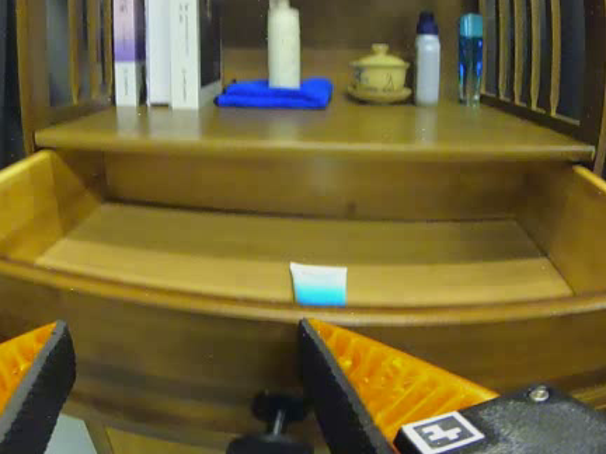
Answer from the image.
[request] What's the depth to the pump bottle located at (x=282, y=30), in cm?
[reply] 54.4 cm
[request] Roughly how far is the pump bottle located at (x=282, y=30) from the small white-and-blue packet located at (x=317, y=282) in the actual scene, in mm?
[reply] 381 mm
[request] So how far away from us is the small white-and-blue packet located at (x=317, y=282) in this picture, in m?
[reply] 0.375 m
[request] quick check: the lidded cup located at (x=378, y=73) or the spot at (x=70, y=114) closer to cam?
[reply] the spot at (x=70, y=114)
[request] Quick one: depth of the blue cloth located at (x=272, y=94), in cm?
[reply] 54.8 cm
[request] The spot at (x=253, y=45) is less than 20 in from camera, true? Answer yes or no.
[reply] no
